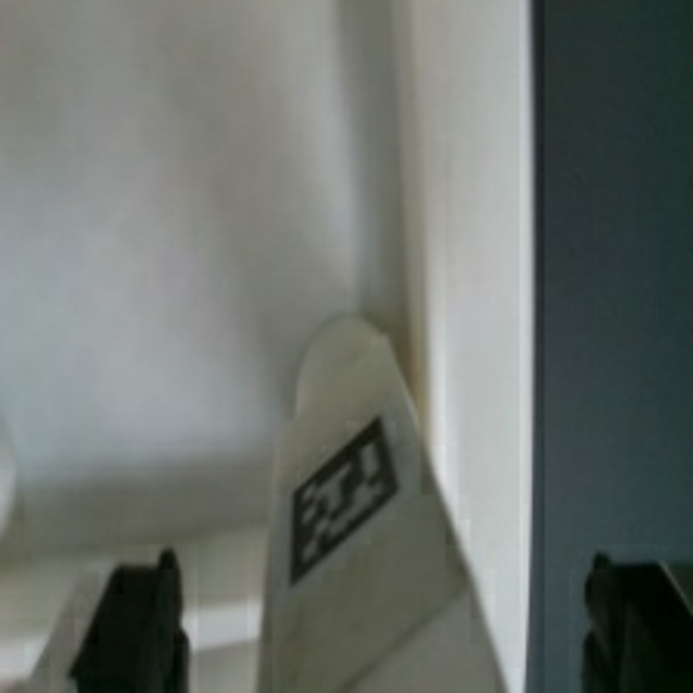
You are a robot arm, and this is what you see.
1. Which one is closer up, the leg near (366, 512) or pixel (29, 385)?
Closer: the leg near (366, 512)
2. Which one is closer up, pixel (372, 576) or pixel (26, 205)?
Closer: pixel (372, 576)
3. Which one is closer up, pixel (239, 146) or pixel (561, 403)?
Closer: pixel (239, 146)
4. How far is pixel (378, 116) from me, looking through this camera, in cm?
13.6 centimeters from the camera.
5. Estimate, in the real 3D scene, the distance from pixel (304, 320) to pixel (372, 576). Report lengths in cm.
About 7.6 centimeters apart.
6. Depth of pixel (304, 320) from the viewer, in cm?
Depth: 14.2 centimeters.
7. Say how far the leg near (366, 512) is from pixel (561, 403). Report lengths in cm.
roughly 10.2 centimeters
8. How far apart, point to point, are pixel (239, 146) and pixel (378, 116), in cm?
3.9 centimeters or so.
